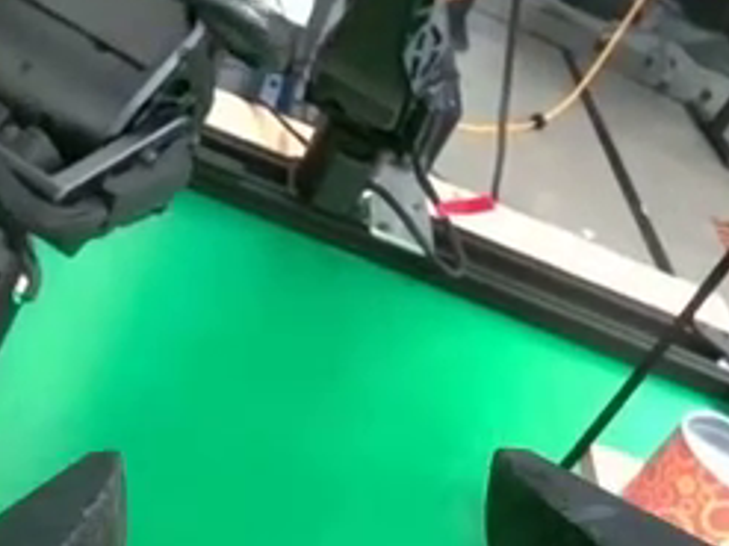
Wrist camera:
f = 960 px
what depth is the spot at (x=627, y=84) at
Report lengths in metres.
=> Roughly 5.033 m.
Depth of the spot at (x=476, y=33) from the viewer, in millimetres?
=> Roughly 4655 mm.
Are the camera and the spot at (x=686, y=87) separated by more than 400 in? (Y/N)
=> N.
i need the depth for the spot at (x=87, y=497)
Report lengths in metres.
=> Roughly 0.087 m.
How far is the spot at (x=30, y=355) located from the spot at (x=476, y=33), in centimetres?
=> Roughly 437.9 cm.
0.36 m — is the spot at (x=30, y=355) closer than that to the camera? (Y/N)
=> N.
